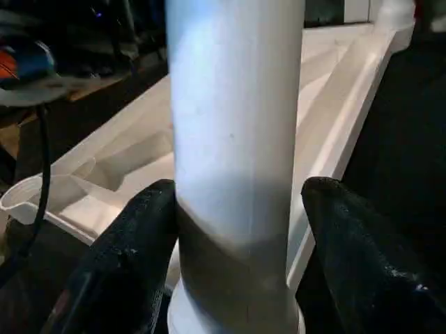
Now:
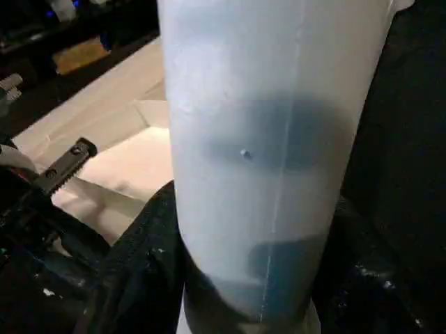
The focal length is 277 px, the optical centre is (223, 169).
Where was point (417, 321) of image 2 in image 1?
on the gripper
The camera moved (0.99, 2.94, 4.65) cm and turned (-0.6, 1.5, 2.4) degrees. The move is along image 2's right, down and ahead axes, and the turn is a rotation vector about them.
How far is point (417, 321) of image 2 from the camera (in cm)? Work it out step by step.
Match in image 1: it moves with the camera, so can't triangulate
Depth by eye ≈ 5.2 cm
